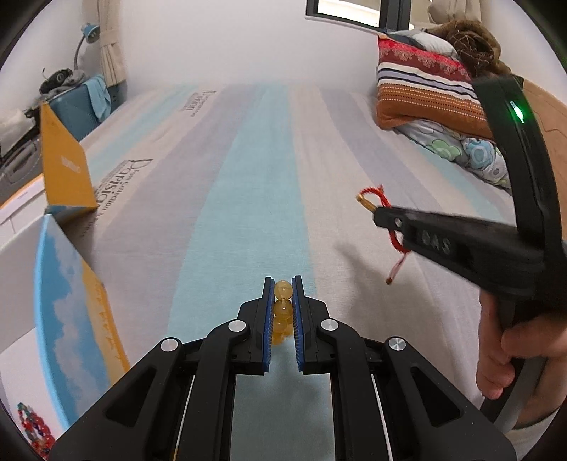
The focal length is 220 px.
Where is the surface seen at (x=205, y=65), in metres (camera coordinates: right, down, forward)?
(-0.374, -0.826, 0.789)

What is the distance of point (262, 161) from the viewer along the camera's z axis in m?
0.417

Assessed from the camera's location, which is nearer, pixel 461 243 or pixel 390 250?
pixel 461 243

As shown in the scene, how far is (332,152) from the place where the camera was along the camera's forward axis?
0.480m

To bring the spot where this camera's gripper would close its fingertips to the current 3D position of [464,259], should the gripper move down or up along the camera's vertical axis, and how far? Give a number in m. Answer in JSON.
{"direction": "up", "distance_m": 0.023}

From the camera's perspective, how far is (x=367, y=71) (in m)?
0.822

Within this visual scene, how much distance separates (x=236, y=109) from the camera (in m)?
0.669

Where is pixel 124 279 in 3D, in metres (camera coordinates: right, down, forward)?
(-0.184, 0.054, 0.204)

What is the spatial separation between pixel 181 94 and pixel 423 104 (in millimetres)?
986

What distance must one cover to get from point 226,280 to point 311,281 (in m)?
0.090

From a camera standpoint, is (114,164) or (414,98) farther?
(414,98)

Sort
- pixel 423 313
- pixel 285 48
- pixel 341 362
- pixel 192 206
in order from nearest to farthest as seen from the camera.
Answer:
pixel 341 362 → pixel 423 313 → pixel 192 206 → pixel 285 48

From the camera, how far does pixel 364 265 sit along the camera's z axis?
245 mm

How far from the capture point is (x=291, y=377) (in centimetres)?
15.8

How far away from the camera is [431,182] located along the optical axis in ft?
1.434

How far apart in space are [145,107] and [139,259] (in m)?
0.834

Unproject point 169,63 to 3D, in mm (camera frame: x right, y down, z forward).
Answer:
(-571, -862, 746)

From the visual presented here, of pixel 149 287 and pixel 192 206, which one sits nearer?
pixel 149 287

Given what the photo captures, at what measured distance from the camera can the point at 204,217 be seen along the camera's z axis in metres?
0.287

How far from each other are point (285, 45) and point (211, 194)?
3.088 ft

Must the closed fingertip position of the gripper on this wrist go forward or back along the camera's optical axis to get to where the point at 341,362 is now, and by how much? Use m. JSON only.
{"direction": "back", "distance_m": 0.074}

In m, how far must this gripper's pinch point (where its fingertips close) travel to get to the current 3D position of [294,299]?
0.031

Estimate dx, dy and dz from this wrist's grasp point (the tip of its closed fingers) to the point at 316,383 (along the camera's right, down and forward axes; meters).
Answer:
(0.030, 0.096, 0.024)

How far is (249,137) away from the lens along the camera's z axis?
50.2 cm

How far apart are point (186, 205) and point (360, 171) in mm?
342

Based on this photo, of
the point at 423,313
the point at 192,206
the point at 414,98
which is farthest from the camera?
the point at 414,98

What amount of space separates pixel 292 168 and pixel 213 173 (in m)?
0.149
